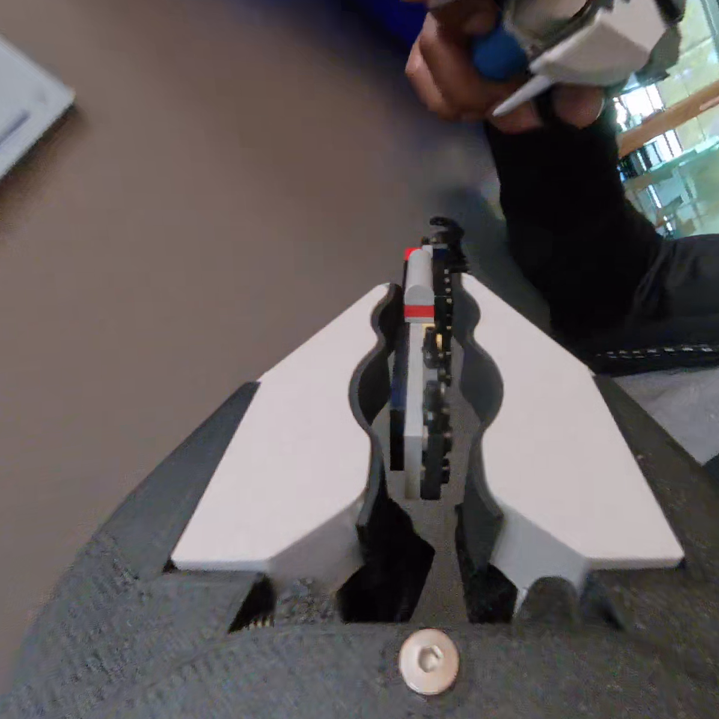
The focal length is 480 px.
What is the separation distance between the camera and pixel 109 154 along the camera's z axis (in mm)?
146

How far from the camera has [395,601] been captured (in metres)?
0.16

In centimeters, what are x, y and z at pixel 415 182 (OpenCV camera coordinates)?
(3.8, -11.1, 29.2)

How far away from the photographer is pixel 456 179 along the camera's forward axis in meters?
0.35

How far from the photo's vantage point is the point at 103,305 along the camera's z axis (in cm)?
13.1

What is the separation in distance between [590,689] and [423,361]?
0.08 metres

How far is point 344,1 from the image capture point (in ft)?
0.98

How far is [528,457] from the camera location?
7.6cm

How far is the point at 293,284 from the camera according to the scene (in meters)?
0.18

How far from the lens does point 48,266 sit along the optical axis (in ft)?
0.41

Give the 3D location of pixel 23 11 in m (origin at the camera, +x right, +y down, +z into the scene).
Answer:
(-0.088, -0.095, 0.141)

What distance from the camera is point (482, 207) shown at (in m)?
0.37

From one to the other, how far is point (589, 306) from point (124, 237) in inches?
14.08

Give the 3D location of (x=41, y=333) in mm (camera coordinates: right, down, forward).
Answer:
(-69, -7, 120)
